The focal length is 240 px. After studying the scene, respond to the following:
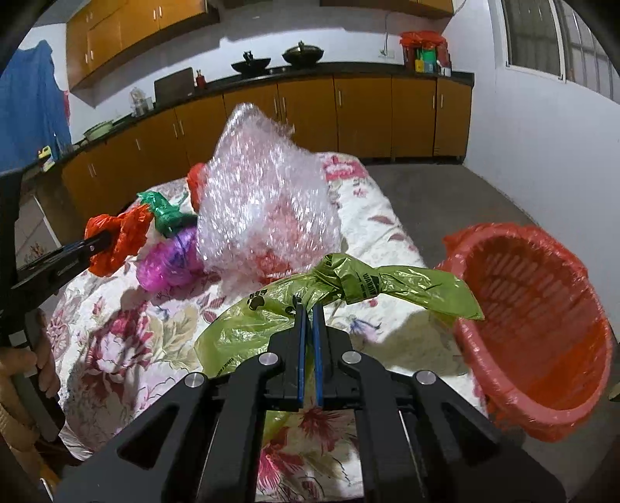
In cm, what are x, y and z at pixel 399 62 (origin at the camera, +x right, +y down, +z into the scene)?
(82.9, -174.4, 156.5)

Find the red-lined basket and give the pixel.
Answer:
(535, 321)

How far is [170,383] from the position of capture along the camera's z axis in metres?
0.155

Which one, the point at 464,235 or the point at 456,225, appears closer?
the point at 464,235

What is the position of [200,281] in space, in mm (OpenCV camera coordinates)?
(-122, 34, 248)

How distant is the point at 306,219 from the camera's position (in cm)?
22.4

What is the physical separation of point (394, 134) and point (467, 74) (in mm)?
932

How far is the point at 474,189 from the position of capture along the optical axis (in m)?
1.374

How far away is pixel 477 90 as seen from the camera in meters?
1.200

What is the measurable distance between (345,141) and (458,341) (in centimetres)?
167.4

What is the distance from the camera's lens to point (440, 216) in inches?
45.61

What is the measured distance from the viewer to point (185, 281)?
0.238 m

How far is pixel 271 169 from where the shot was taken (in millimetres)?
245

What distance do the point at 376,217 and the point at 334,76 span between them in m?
1.485

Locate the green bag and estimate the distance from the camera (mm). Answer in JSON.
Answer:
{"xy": [271, 310], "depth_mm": 134}

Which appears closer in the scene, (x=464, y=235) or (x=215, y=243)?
(x=215, y=243)

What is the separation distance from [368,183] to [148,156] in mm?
1852

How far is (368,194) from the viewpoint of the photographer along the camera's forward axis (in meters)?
0.357

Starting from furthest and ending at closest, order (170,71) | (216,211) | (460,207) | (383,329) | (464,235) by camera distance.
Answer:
(170,71) > (460,207) > (464,235) > (216,211) > (383,329)
